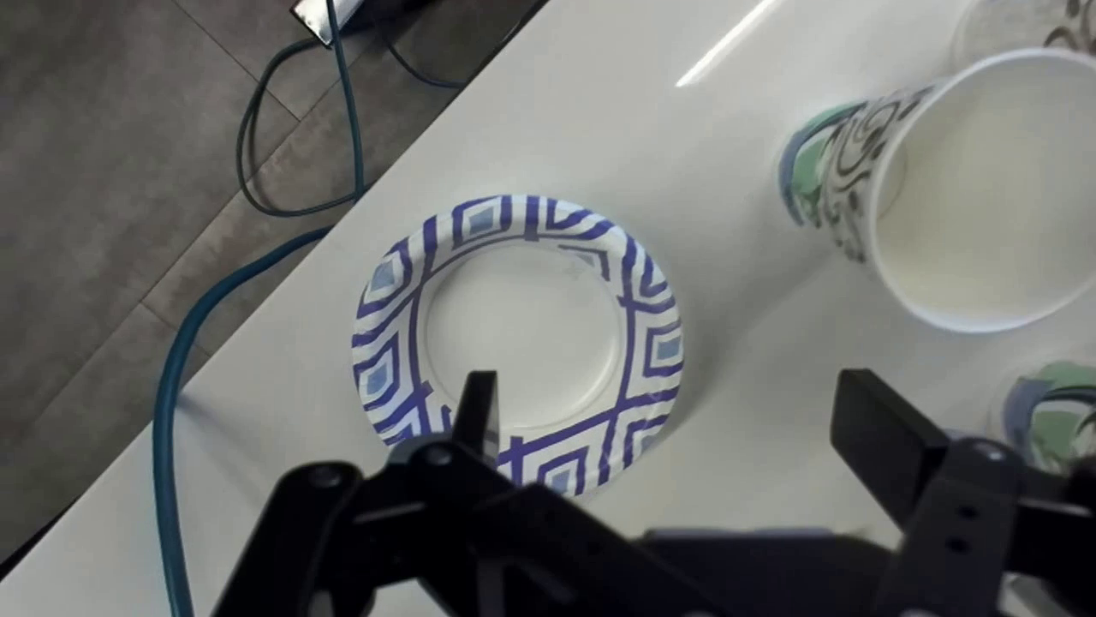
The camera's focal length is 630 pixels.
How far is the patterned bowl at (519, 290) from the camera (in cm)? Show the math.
True size ≈ 15.0 cm
Edges: (365, 290), (678, 383)
Size in pixels = sqrt((678 - 365)^2 + (383 - 290)^2) = 327 px
Depth = focal length * true size / size in pixels = 630 * 15.0 / 327 = 28.9 cm
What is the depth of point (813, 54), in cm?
28.4
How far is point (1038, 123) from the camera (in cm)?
21.6
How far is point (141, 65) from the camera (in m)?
1.041
